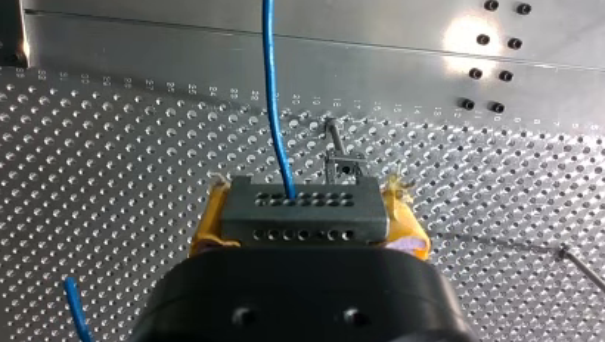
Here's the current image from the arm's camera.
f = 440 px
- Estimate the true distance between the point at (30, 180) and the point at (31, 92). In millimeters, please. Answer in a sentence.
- A straight line from the point at (30, 180) to the point at (31, 92) would be 93 mm long.
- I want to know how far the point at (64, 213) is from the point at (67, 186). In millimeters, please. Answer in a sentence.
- distance from the point at (64, 213) to the point at (67, 186) is roughly 32 mm
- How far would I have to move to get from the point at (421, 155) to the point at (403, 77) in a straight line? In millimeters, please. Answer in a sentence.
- The distance separating the point at (421, 155) and the point at (403, 77) is roughly 82 mm.
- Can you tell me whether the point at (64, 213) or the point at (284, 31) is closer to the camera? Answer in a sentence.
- When the point at (64, 213) and the point at (284, 31) are compared by distance to the camera, the closer is the point at (284, 31).
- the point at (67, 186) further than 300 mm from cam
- yes
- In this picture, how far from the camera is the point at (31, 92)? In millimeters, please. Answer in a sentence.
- Measured from the camera, the point at (31, 92) is 422 mm away.
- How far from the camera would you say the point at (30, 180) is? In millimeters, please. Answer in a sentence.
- The depth at the point at (30, 180) is 454 mm.
